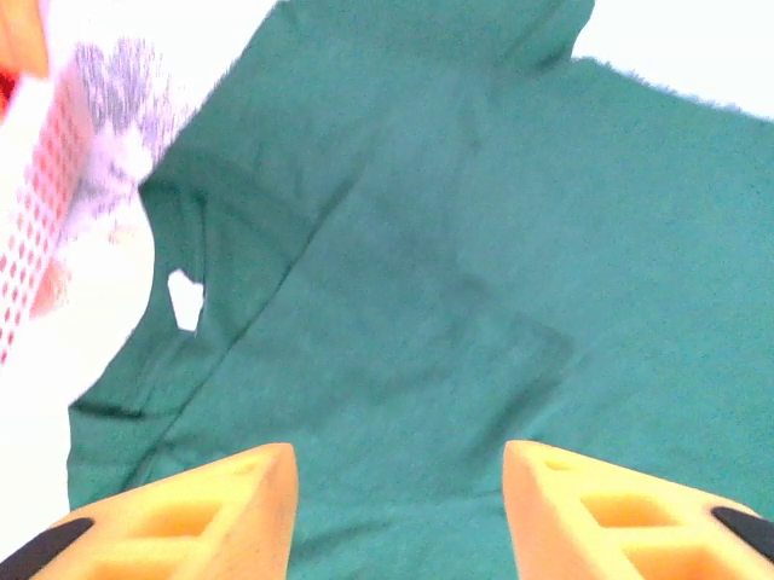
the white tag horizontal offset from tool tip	Left 128 mm
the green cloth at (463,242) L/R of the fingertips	Right
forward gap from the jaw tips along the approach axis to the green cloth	238 mm
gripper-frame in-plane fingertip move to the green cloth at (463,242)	Right 47 mm, down 40 mm
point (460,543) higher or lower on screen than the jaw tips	Lower
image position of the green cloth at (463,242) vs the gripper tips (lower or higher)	Higher
